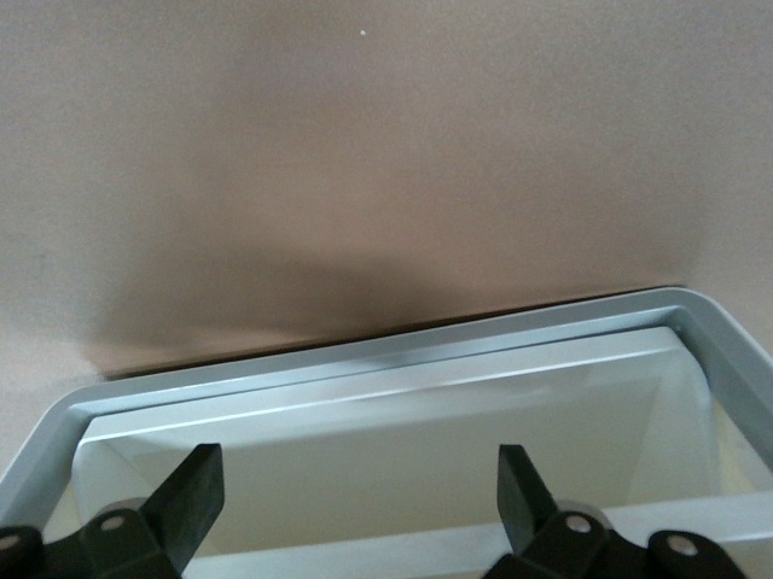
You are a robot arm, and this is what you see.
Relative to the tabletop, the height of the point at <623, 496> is 2.7 cm.
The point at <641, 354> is 2.4 cm above the tabletop.
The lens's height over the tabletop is 14.2 cm.
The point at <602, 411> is 2.5 cm above the tabletop.
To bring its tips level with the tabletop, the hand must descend 5.9 cm.
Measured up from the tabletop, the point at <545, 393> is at 2.5 cm.
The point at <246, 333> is 0.0 cm above the tabletop.
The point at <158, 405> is 1.9 cm above the tabletop.
